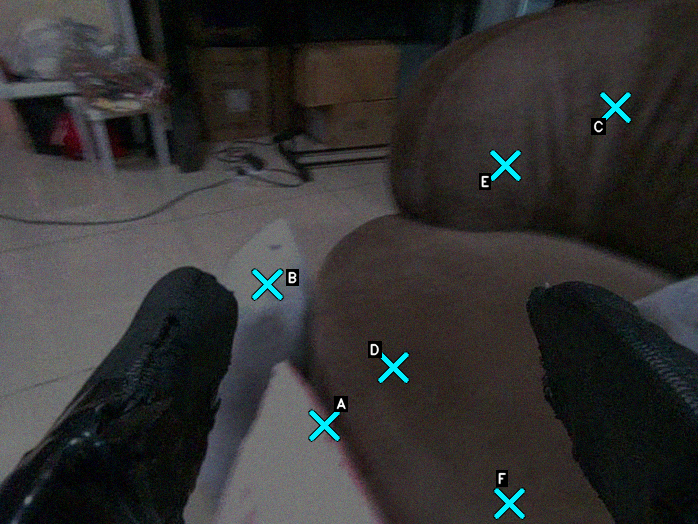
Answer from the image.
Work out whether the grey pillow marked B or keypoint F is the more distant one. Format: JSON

{"result": "grey pillow marked B"}

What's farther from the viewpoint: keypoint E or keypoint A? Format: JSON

{"result": "keypoint E"}

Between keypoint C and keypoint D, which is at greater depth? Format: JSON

{"result": "keypoint C"}

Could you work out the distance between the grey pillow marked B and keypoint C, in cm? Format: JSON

{"result_cm": 54.8}

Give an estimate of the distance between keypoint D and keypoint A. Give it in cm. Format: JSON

{"result_cm": 9.3}

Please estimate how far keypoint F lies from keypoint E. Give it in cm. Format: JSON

{"result_cm": 47.3}

